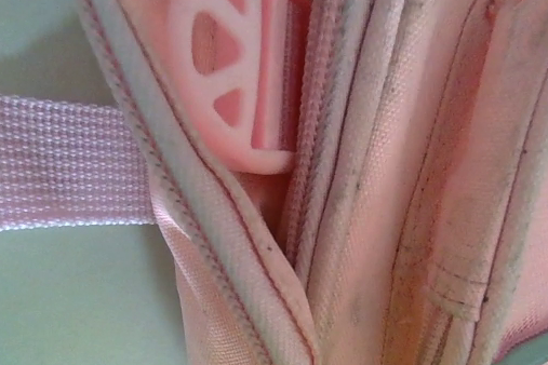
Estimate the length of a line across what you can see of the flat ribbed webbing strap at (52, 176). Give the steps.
Real span ~ 2.4 cm
Opposite edges: (52, 102), (52, 226)
Span in pixels = 226 - 102 = 124 px
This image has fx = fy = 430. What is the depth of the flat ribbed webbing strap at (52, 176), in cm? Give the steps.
Distance = focal length * real span / span in pixels = 430 * 2.4 / 124 = 8.3 cm
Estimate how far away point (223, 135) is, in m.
0.08
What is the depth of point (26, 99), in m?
0.08
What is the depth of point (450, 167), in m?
0.10
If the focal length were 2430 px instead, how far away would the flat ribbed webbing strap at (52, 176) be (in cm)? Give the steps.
Distance = focal length * real span / span in pixels = 2430 * 2.4 / 124 = 47.0 cm
